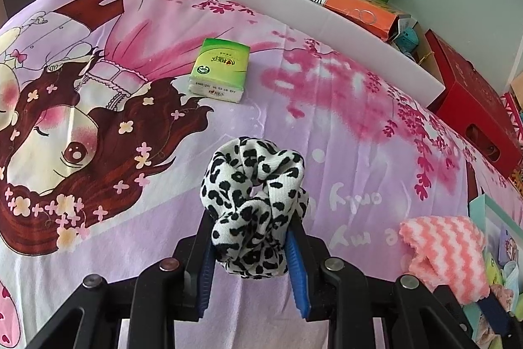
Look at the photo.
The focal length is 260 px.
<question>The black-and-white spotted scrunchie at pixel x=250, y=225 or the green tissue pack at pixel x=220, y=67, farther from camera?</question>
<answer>The green tissue pack is farther.</answer>
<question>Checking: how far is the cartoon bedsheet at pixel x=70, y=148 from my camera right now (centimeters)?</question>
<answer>Roughly 16.3 cm from the viewpoint.</answer>
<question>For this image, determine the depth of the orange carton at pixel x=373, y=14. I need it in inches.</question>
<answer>That's 11.9 in.</answer>
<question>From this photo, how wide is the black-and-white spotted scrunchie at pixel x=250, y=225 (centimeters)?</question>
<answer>4.1 cm or so.</answer>
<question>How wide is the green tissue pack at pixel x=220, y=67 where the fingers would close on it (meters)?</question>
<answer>My estimate is 0.047 m.</answer>
